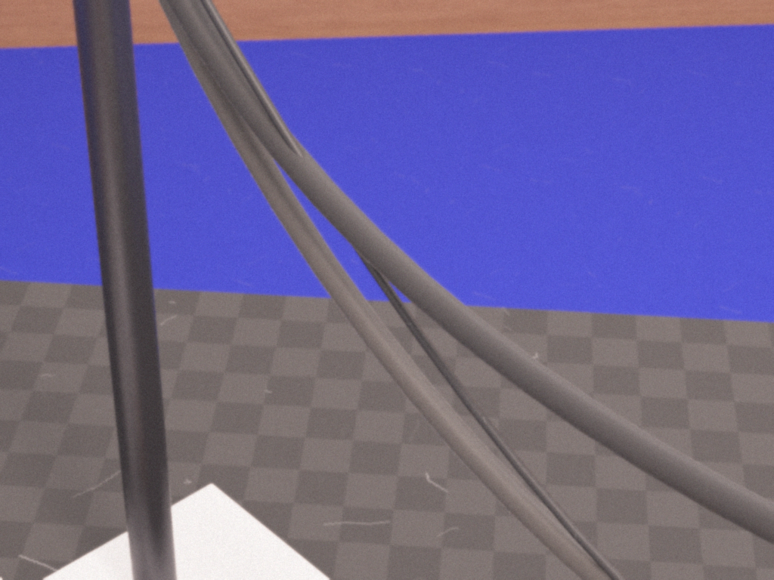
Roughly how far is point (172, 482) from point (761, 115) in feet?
7.52

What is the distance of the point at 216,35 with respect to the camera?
0.54m

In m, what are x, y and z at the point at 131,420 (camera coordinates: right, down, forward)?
(-0.097, 0.050, 0.671)

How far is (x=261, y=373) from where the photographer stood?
0.89m

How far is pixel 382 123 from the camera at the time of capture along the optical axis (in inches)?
115.16

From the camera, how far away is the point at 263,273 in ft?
8.44

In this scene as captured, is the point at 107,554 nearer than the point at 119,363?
No

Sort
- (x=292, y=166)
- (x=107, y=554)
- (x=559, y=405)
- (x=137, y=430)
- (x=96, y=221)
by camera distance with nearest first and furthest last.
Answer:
1. (x=559, y=405)
2. (x=292, y=166)
3. (x=96, y=221)
4. (x=137, y=430)
5. (x=107, y=554)

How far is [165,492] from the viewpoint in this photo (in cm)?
69.8

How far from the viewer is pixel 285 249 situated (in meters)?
2.62

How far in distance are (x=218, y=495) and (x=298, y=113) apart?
219.0 centimetres

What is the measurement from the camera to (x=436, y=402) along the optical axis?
0.52m

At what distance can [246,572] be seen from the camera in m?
0.76

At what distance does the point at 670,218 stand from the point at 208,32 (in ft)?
7.29

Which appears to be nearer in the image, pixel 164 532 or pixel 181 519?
pixel 164 532

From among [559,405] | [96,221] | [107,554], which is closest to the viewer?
[559,405]

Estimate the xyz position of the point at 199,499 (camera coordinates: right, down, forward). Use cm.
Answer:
(-8.4, 9.5, 79.2)

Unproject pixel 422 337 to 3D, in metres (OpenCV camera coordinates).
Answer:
(0.010, 0.014, 0.514)

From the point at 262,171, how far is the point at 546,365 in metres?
0.39

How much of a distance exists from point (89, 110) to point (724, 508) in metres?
0.27

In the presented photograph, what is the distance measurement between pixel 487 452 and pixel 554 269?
2084mm

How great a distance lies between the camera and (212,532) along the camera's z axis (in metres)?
0.78
